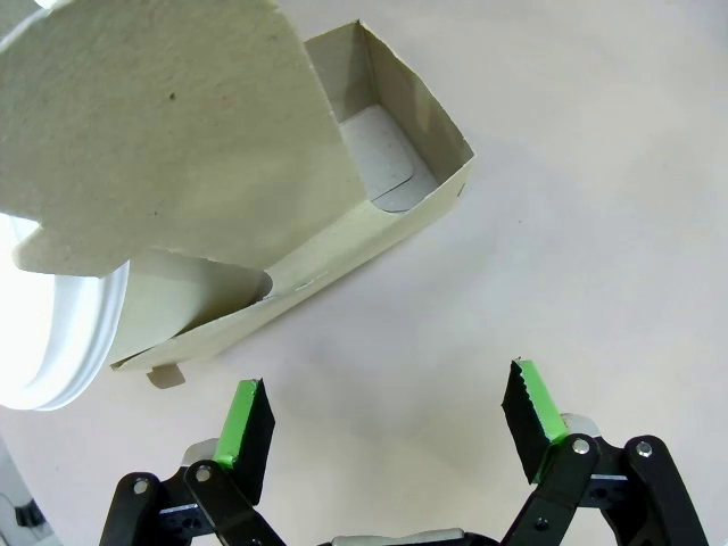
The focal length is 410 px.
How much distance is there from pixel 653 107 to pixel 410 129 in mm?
180

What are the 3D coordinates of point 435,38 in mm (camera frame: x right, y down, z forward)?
(49, -165, 246)

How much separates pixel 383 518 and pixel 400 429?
2.47 inches

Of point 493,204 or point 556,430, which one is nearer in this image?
point 556,430

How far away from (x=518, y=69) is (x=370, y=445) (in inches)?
10.18

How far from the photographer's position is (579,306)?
22.3cm

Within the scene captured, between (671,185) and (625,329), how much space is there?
0.340 feet

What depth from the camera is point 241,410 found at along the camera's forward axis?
11.5cm

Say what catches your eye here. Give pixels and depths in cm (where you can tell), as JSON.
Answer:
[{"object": "table", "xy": [592, 171], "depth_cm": 22.6}, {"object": "brown cardboard carrier", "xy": [340, 249]}]

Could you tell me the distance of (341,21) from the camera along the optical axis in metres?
0.257

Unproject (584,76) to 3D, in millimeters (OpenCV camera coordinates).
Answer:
(150, -138, 230)

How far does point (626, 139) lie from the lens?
0.733 ft

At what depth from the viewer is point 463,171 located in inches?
7.06

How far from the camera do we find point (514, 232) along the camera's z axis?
0.231 m

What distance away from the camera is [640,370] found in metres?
0.214

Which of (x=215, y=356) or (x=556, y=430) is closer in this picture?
(x=556, y=430)

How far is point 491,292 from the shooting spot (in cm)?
23.1
